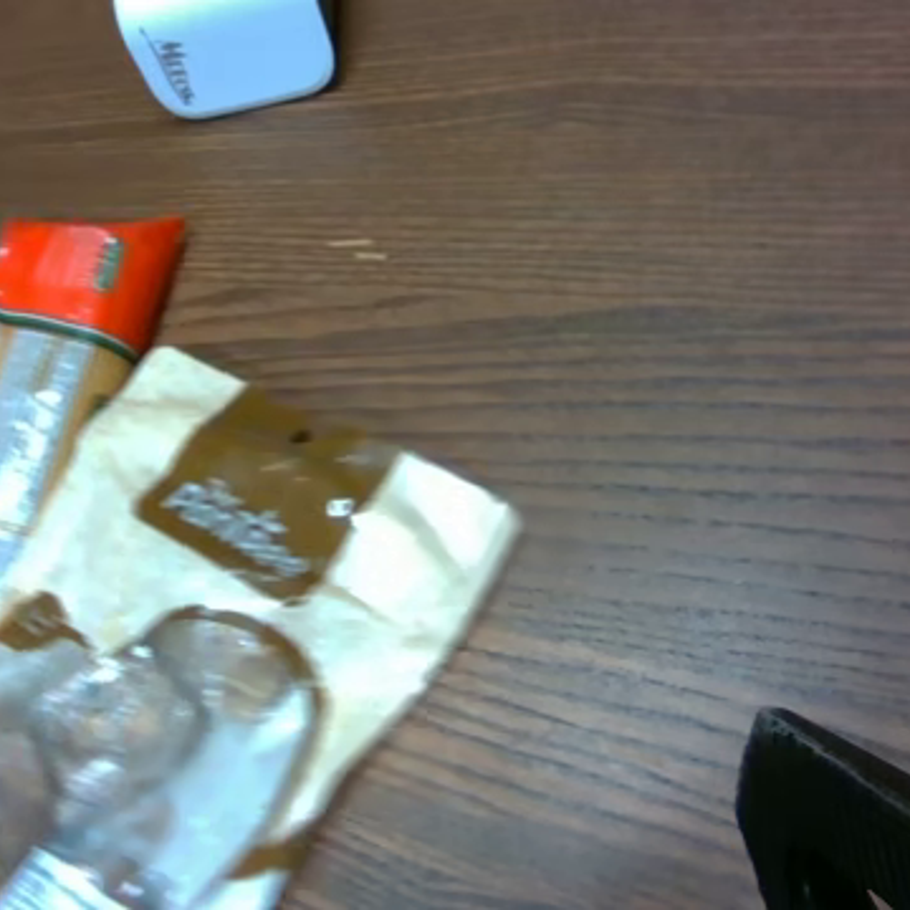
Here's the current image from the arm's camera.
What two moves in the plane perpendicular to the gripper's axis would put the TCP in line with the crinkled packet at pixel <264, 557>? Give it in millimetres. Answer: Left: 25 mm and down: 72 mm
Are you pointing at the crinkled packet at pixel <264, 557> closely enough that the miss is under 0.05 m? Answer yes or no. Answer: No
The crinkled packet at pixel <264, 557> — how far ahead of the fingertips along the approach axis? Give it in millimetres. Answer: 158 mm
